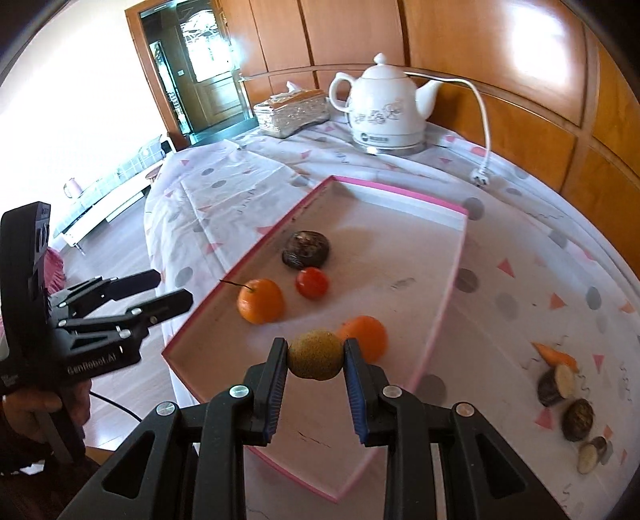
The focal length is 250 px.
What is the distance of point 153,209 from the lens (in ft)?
1.505

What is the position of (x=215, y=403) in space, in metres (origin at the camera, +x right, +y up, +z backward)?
(-0.031, -0.039, -0.066)

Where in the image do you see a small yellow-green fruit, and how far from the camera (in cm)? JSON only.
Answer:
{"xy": [316, 354], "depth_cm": 10.6}

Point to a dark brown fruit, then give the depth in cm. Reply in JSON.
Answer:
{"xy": [307, 247], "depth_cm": 24.1}

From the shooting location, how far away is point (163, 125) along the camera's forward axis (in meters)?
1.785

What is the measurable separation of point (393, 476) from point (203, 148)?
0.807 m

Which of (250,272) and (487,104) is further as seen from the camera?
(487,104)

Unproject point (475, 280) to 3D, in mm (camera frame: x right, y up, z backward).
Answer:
(166, -1, -215)

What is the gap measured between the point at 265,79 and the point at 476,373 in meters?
1.278

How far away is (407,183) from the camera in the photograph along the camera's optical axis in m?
0.308

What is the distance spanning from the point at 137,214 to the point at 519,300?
2419 mm

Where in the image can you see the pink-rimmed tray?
(404,188)

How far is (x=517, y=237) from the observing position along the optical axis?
0.231 meters

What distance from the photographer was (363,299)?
0.222m

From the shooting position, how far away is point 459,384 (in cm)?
16.2

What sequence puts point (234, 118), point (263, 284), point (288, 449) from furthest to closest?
point (234, 118), point (263, 284), point (288, 449)

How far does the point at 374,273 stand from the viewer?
0.238 meters

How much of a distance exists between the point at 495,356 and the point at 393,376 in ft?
0.331

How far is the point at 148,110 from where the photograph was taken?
1.581m

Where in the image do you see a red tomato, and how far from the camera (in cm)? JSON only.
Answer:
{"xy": [312, 283], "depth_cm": 21.8}

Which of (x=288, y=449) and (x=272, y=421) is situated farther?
(x=288, y=449)
